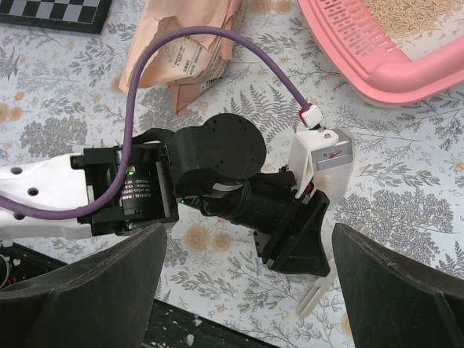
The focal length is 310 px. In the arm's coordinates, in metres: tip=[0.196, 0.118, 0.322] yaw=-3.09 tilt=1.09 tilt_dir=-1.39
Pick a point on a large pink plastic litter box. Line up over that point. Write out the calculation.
Large pink plastic litter box: pixel (408, 72)
Spot straight below the gripper: (290, 243)
Offset right in the picture ≈ 0.138 m
Offset up in the picture ≈ 0.195 m
Picture right, in the arm's axes = (cos(yaw), sin(yaw)) = (cos(-3.09), sin(-3.09)) = (-0.999, -0.052)
Picture up, in the arm's axes = (-sin(yaw), cos(yaw)) = (0.052, -0.999)
Move = offset right × picture right + offset up × picture up = 0.138 × (-0.999, -0.052) + 0.195 × (0.052, -0.999) = (-0.128, -0.202) m
Goal = tip + move = (0.196, 0.118) + (-0.128, -0.202) = (0.068, -0.084) m
Distance to move = √((-0.128)² + (-0.202)²) = 0.239 m
Already lined up (within 0.02 m)? 0.239 ≥ 0.02, so no
